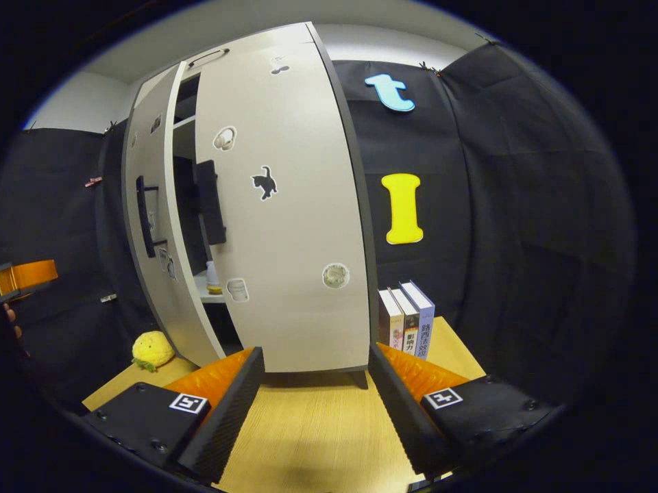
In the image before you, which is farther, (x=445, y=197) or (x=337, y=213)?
(x=445, y=197)

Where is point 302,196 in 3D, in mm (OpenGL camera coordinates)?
(-37, 82, -308)

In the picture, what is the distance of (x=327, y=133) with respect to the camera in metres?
0.294

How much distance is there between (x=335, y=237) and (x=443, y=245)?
2.310ft

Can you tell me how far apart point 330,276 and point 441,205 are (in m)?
0.713

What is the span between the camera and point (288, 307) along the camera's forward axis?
341 mm

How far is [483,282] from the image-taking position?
31.15 inches

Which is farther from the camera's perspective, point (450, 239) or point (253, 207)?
point (450, 239)

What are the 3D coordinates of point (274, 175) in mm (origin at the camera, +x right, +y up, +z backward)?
(-78, 118, -298)

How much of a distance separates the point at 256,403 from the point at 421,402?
0.550 meters

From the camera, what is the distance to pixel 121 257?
1.833 feet

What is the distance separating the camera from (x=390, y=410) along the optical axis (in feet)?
0.257

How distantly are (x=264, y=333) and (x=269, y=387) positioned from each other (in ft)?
0.948

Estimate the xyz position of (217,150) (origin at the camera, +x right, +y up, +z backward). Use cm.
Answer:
(-17.5, 17.9, -28.8)

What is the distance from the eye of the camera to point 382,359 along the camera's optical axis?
0.112 meters

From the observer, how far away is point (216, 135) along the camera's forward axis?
28.3cm

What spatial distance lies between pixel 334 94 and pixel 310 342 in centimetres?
49.7

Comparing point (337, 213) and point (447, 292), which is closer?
point (337, 213)

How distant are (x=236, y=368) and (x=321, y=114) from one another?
0.370 m

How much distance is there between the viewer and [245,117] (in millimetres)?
279

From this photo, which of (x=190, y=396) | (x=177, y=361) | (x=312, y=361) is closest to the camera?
(x=190, y=396)

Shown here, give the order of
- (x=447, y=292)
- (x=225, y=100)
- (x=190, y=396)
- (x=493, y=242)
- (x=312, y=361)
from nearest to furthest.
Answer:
(x=190, y=396) → (x=225, y=100) → (x=312, y=361) → (x=493, y=242) → (x=447, y=292)

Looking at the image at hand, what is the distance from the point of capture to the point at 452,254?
33.77 inches
